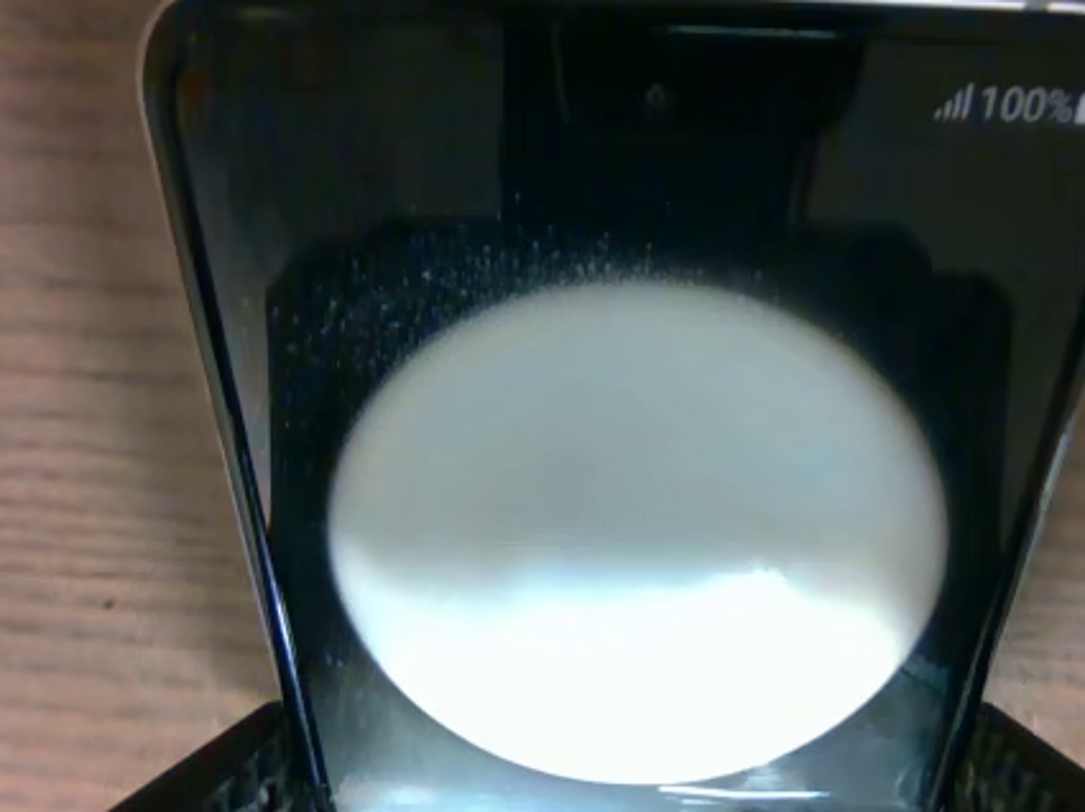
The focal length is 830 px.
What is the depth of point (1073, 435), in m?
0.077
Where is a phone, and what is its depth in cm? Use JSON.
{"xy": [866, 164], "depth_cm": 5.9}
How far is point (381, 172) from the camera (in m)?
0.060
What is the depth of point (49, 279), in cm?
7.1
